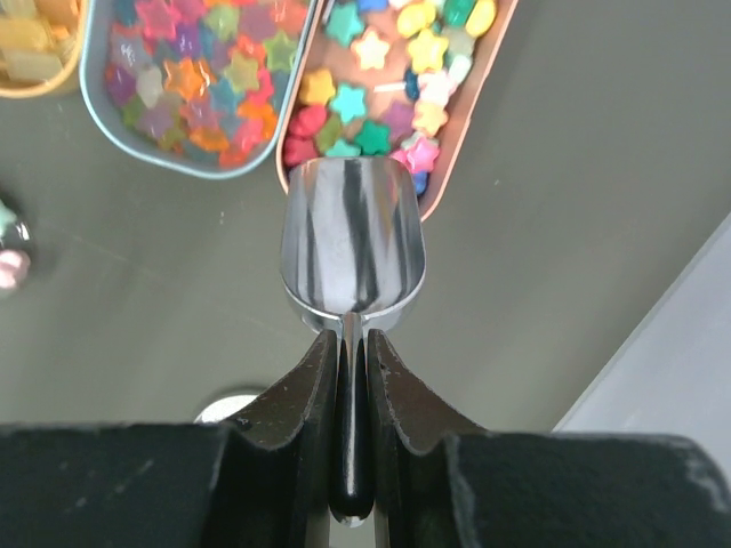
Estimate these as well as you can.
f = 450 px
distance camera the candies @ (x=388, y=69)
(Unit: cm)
26.8
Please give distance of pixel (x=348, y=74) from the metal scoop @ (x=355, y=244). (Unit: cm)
15.1
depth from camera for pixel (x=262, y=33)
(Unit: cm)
24.8
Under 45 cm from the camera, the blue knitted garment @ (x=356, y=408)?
not visible
